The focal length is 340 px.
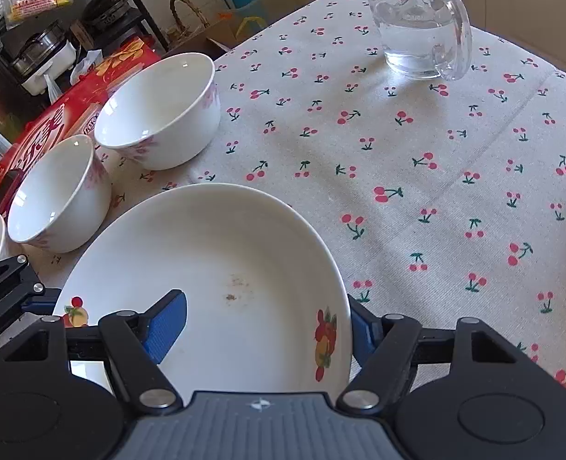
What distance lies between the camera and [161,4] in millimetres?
1299

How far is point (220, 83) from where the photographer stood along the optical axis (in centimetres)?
31.3

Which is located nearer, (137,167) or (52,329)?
(52,329)

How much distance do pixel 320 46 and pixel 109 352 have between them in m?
0.32

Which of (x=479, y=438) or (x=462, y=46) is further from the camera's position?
(x=462, y=46)

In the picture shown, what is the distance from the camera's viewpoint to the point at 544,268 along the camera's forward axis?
5.85 inches

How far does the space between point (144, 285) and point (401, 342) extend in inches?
5.90

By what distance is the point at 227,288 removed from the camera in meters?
0.17

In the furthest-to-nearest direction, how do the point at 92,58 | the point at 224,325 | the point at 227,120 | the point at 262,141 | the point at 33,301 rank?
the point at 92,58 > the point at 227,120 > the point at 262,141 > the point at 33,301 > the point at 224,325

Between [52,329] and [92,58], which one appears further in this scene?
[92,58]

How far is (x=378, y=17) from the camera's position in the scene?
8.40 inches

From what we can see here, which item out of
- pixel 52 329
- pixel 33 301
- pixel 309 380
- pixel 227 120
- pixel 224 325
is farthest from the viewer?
pixel 227 120

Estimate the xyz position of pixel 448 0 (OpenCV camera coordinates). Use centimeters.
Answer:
(10.4, -13.8, 15.8)

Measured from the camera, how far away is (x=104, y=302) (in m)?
0.17

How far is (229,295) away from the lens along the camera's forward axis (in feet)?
0.54

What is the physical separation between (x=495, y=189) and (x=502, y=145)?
0.04m

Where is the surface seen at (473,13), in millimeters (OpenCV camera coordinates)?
(600, -653, 784)

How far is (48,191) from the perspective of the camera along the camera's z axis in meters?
0.27

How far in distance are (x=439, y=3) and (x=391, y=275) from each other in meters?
0.18

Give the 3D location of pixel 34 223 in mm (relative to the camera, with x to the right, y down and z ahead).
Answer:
(-226, -4, 256)

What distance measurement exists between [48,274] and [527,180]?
15.00 inches

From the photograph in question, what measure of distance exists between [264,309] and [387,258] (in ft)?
0.24

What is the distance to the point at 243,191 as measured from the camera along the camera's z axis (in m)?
0.16
